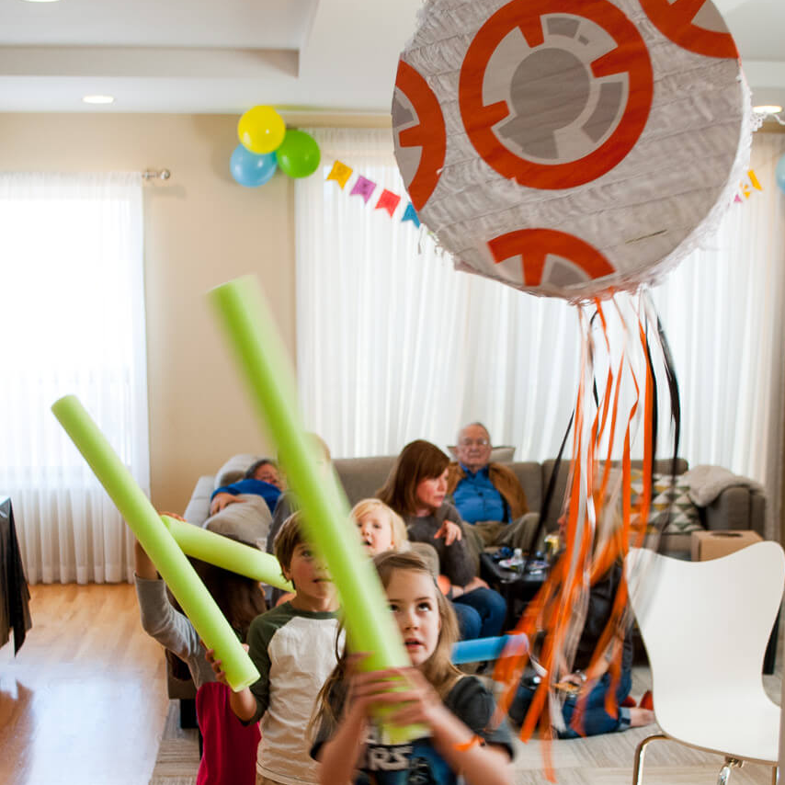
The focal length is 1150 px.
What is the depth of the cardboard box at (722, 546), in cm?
492.2
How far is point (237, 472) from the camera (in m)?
5.324
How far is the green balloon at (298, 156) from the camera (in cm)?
615.6
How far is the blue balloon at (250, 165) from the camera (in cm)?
616.8
